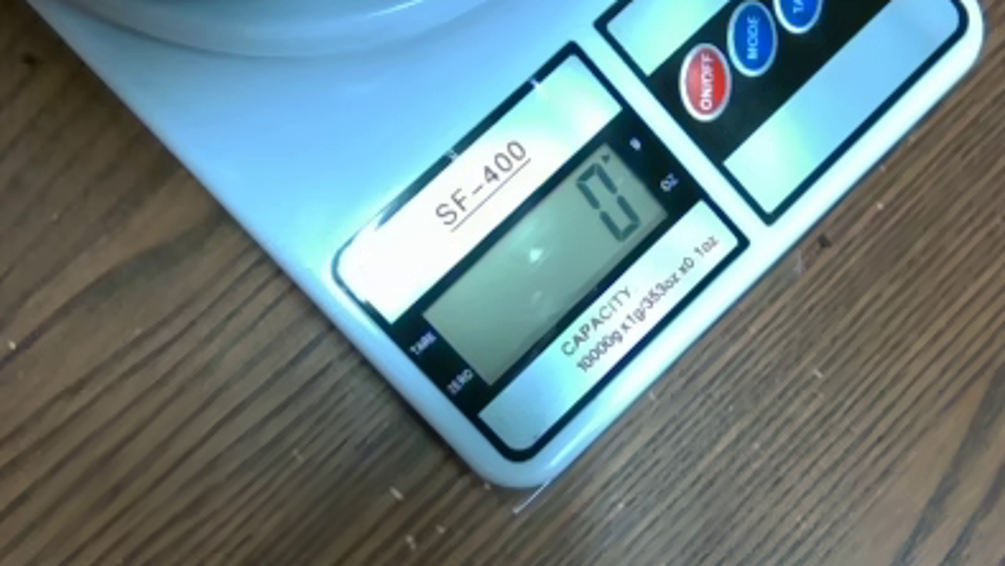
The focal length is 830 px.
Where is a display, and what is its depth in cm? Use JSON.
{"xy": [567, 243], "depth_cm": 16.6}
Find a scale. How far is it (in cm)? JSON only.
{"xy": [526, 128], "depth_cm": 16.5}
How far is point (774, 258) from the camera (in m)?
0.174
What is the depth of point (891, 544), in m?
0.186
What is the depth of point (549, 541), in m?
0.179
